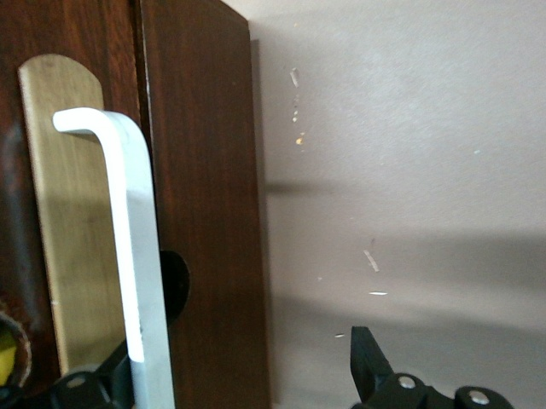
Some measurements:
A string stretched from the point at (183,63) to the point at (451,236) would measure 0.190 m.
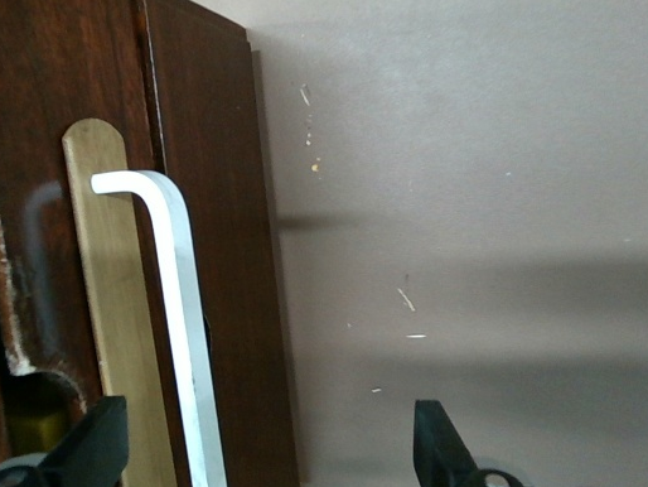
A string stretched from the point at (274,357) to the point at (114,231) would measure 0.164 m.
